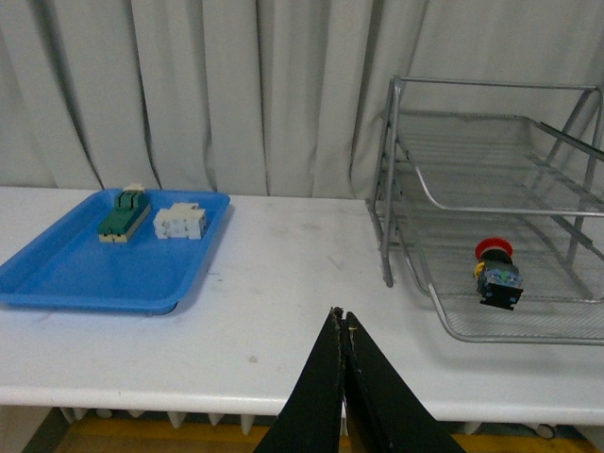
Tell me the distance from the viewpoint to the spot at (123, 437). Answer in inches. Roughly is fine. Spell it out. Answer: thirty-seven inches
How far is the spot at (465, 207) from where the picture was taken, in inches? Roughly is fine. Spell it out. Answer: sixteen inches
Looking at this photo, what's the depth of the spot at (352, 178), in inches? Roughly is fine. Spell it out. Answer: twenty-nine inches
Which has the lower depth value, the spot at (404, 415) or the spot at (169, 203)? Answer: the spot at (404, 415)
What's the straight distance from the spot at (352, 178) over to the spot at (465, 207), in inches? Roughly is fine. Spell it out. Answer: fourteen inches
Can you tell how far the spot at (5, 273) is from the camera, in inches? Roughly is fine. Spell it out. Answer: nineteen inches
What distance is the spot at (469, 173) from the camera at, in inches? Roughly is fine. Spell it out. Answer: twenty-seven inches
